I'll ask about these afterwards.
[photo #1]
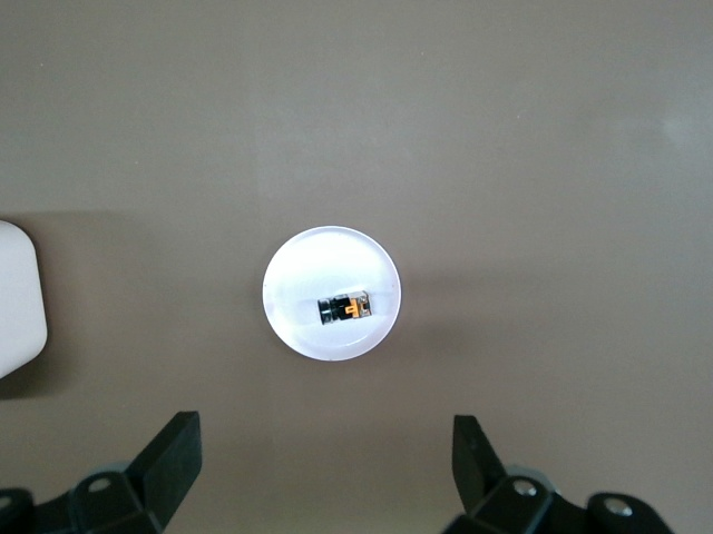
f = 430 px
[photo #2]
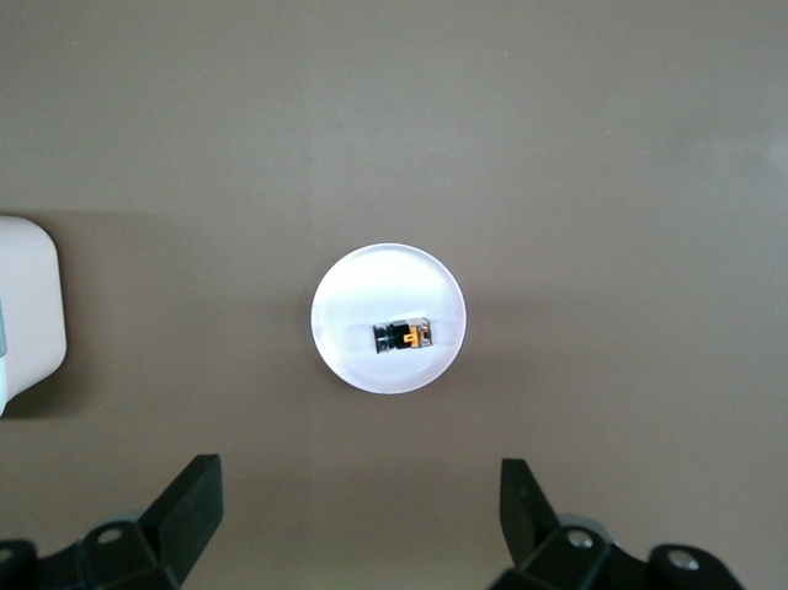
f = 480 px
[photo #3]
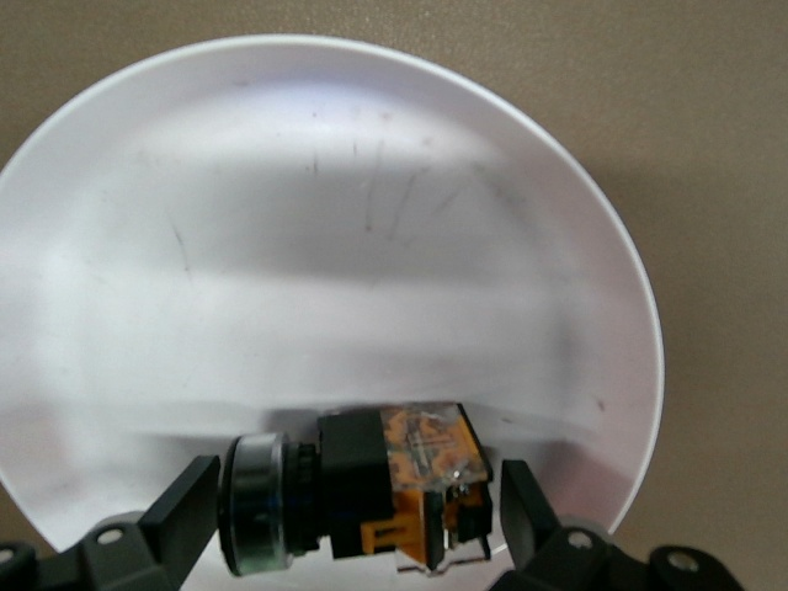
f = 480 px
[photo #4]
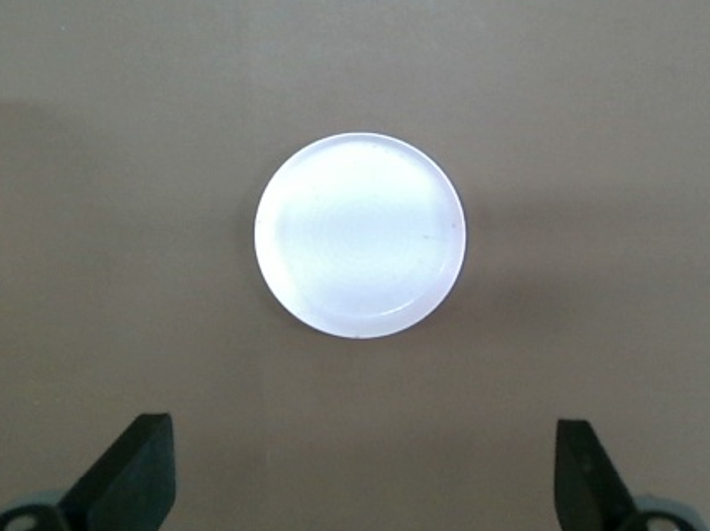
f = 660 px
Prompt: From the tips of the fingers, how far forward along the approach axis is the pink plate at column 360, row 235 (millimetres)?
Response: 426 mm

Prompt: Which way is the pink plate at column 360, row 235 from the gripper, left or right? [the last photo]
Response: left

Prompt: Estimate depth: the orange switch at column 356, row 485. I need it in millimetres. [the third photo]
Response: 119 mm

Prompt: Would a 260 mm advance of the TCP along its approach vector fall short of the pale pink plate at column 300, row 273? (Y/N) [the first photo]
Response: Y

